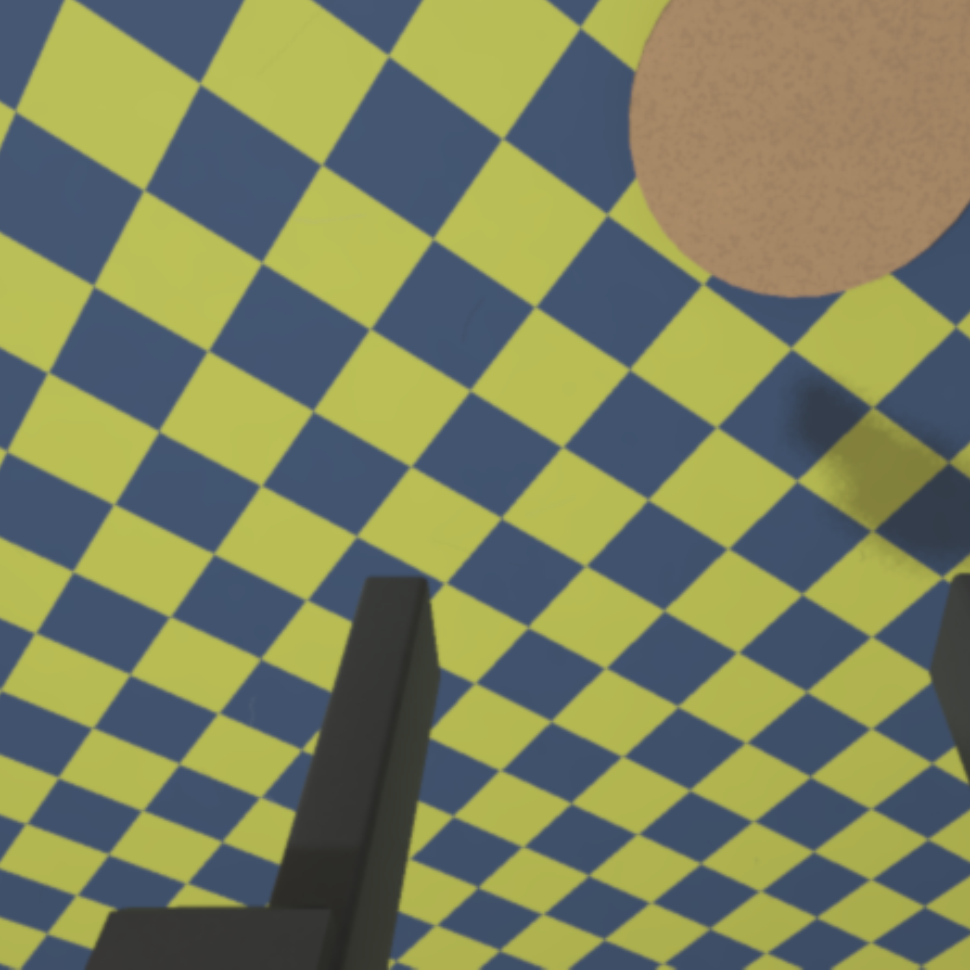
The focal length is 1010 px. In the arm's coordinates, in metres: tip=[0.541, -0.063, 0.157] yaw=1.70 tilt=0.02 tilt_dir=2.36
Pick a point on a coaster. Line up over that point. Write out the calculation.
Coaster: pixel (817, 107)
Where the gripper would land: (635, 214)
Gap right in the image ≈ 0.042 m
Gap up in the image ≈ 0.026 m
Image right, in the arm's axes = (cos(yaw), sin(yaw)) = (cos(1.70), sin(1.70)) = (-0.129, 0.992)
Image up, in the arm's axes = (-sin(yaw), cos(yaw)) = (-0.992, -0.129)
Move = gap right · image right + gap up · image up = 0.042 · (-0.129, 0.992) + 0.026 · (-0.992, -0.129) = (-0.031, 0.038) m
Target = tip + move = (0.541, -0.063) + (-0.031, 0.038) = (0.510, -0.025) m
Distance to move = √((-0.031)² + 0.038²) = 0.049 m
Lined up before the move (within 0.02 m)? 0.049 ≥ 0.02, so no
